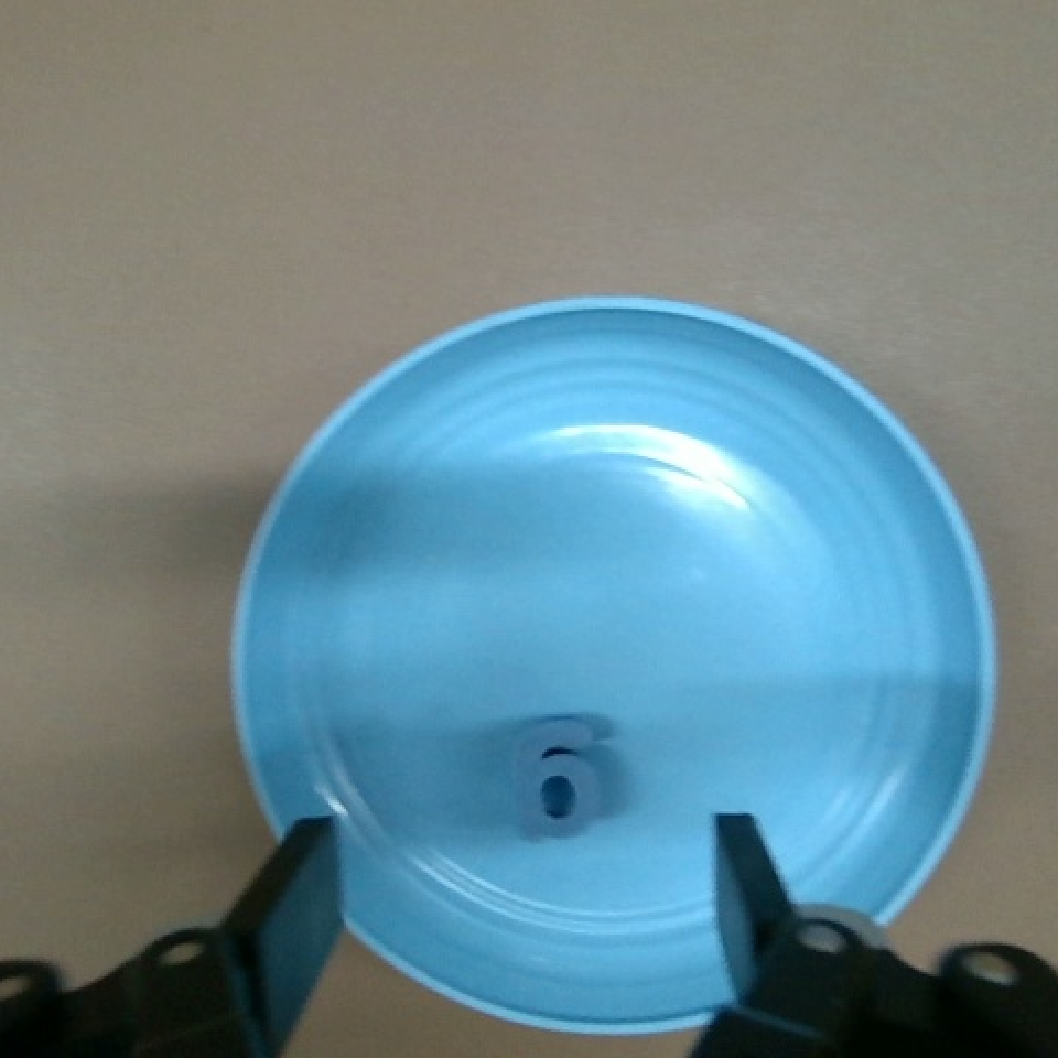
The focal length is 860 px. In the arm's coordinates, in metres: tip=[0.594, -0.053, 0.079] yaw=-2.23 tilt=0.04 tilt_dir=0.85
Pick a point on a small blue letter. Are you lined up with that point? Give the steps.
Small blue letter: pixel (560, 781)
Where the gripper would land: (552, 712)
Error right in the image ~ 0.002 m
Error up in the image ~ -0.020 m
Image right, in the arm's axes = (cos(yaw), sin(yaw)) = (cos(-2.23), sin(-2.23)) = (-0.612, -0.790)
Image up, in the arm's axes = (-sin(yaw), cos(yaw)) = (0.790, -0.612)
Move = error right * image right + error up * image up = 0.002 * (-0.612, -0.790) + (-0.020) * (0.790, -0.612) = (-0.017, 0.011) m
New position = tip + move = (0.594, -0.053) + (-0.017, 0.011) = (0.577, -0.042) m
Distance to move = sqrt((-0.017)**2 + 0.011**2) = 0.02025 m
Lined up (within 0.02 m)? 0.02025 >= 0.02, so no
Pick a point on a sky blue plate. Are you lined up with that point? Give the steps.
Sky blue plate: pixel (754, 505)
Where the gripper would land: (552, 712)
Error right in the image ~ 0.056 m
Error up in the image ~ 0.058 m
Image right, in the arm's axes = (cos(yaw), sin(yaw)) = (cos(-2.23), sin(-2.23)) = (-0.612, -0.790)
Image up, in the arm's axes = (-sin(yaw), cos(yaw)) = (0.790, -0.612)
Move = error right * image right + error up * image up = 0.056 * (-0.612, -0.790) + 0.058 * (0.790, -0.612) = (0.012, -0.080) m
New position = tip + move = (0.594, -0.053) + (0.012, -0.080) = (0.606, -0.133) m
Distance to move = sqrt(0.012**2 + (-0.080)**2) = 0.081 m
Lined up (within 0.02 m)? 0.081 >= 0.02, so no
